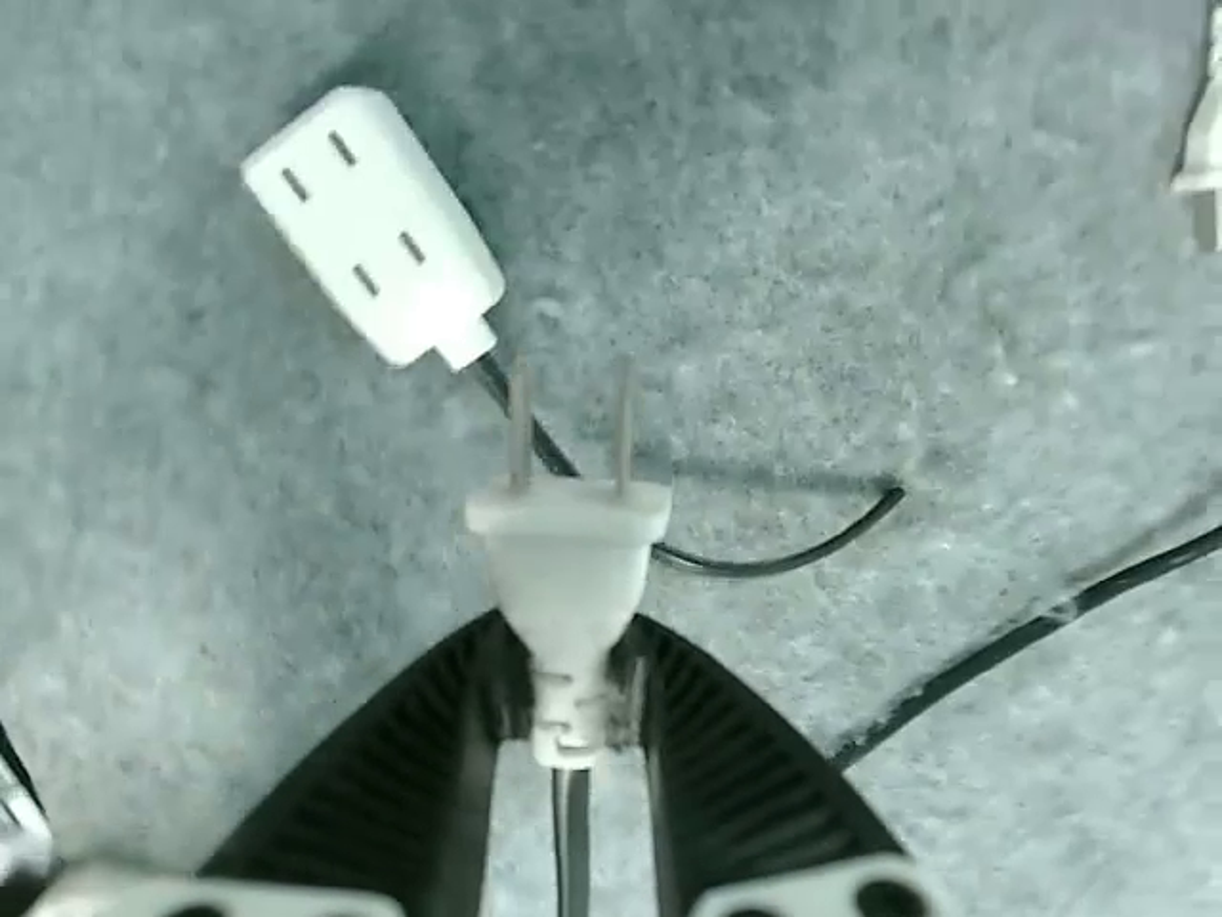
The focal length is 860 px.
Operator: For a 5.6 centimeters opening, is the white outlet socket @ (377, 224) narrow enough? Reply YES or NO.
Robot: YES
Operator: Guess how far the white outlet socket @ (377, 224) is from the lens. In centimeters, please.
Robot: 16.8 centimeters
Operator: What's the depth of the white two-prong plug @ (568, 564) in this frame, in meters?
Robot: 0.113 meters
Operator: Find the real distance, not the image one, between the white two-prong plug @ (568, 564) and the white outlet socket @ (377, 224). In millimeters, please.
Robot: 91 millimeters
